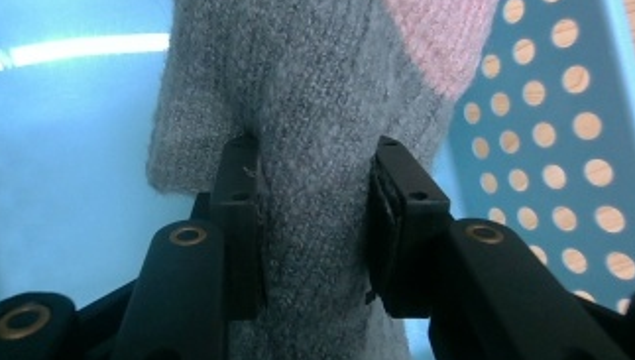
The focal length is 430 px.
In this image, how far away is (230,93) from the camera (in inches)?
3.75

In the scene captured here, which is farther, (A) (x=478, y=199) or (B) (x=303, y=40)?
(A) (x=478, y=199)

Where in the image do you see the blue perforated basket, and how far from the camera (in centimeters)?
[553,140], 15.3 centimeters

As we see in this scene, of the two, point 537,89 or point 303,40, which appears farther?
point 537,89

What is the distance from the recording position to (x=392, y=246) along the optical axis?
81 mm

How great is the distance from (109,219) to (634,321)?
0.157 meters

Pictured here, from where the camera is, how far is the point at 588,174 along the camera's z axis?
144 millimetres

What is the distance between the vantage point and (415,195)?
81mm

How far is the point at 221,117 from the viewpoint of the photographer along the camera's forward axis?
0.324 ft

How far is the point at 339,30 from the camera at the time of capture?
8.5 centimetres

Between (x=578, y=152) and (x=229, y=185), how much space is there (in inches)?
4.77

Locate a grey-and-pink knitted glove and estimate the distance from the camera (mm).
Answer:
(327, 91), 86 mm

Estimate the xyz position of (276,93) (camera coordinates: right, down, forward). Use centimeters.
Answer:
(-0.9, -1.8, 8.7)

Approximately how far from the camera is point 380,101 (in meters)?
0.093

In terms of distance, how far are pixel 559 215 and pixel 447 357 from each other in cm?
10.4

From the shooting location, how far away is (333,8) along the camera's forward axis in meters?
0.084

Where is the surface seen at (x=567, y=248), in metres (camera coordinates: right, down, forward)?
(0.087, 0.024, 0.157)

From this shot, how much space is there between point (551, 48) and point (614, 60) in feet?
0.068

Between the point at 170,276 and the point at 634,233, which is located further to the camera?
the point at 634,233
